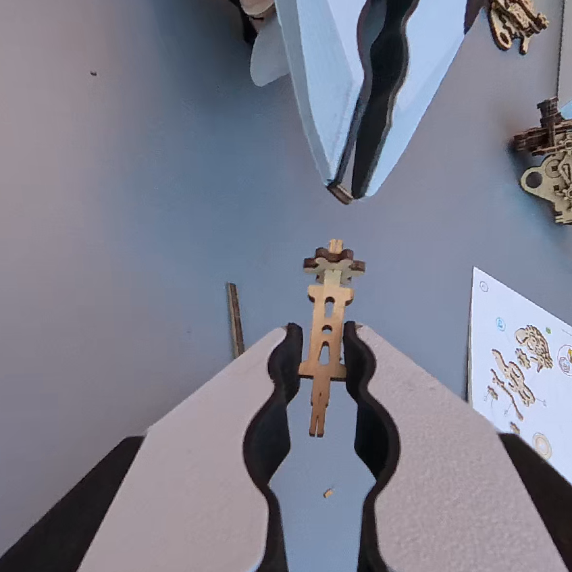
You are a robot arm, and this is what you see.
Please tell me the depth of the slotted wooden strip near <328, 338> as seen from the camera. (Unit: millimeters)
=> I'd estimate 135 millimeters.
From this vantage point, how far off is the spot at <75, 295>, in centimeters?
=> Roughly 19.4 centimeters from the viewpoint.
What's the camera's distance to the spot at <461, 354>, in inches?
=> Looks like 10.8 inches.
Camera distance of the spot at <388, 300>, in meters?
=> Around 0.265 meters.
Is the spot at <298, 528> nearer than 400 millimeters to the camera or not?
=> yes
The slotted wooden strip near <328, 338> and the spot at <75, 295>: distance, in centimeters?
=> About 10.1 centimeters, straight-line.
